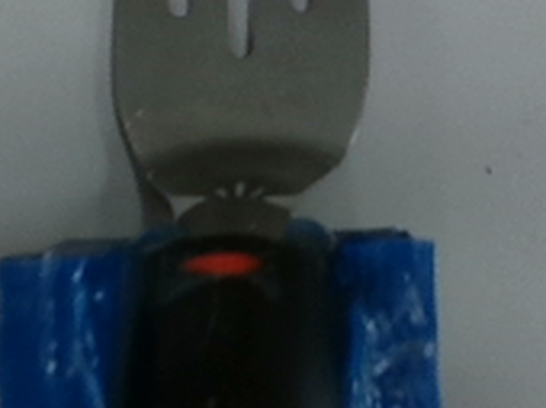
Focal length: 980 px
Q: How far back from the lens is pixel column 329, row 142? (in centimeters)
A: 15.6cm
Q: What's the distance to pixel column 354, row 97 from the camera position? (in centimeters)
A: 16.0cm
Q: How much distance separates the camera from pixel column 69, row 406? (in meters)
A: 0.105m
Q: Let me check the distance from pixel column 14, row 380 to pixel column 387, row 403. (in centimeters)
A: 4.0cm
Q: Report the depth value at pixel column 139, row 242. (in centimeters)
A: 13.0cm
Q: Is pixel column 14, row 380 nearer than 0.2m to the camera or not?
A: Yes
